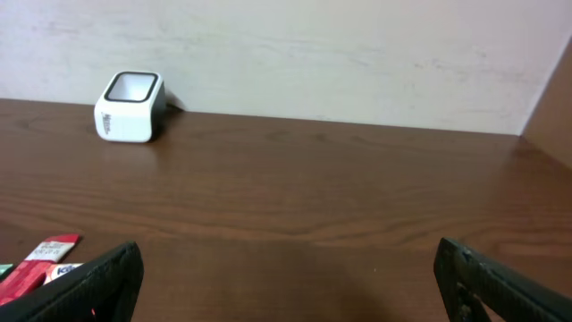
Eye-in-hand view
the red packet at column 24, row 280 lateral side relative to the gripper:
Left
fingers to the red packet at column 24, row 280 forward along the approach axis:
10.8 cm
